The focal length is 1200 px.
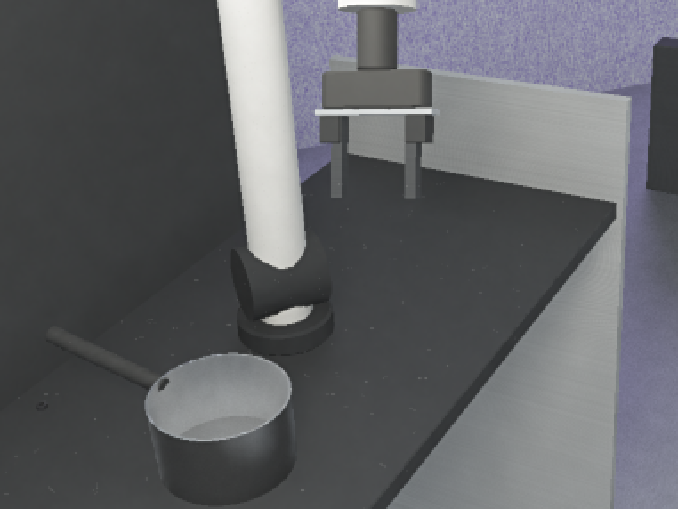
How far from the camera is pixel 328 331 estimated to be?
165.1cm

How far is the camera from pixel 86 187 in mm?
1901

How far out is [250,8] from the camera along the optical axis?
1.415 metres

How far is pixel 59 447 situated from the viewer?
4.907 feet

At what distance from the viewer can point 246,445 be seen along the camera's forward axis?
52.87 inches

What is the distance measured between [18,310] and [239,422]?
19.67 inches

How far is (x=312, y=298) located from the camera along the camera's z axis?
1.621 m

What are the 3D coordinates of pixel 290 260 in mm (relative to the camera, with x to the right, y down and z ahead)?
(-64, 8, 1592)

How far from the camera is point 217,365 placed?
148.0 centimetres

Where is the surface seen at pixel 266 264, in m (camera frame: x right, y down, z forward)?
(-0.096, 0.013, 1.589)

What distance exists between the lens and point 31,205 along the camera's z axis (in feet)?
5.922
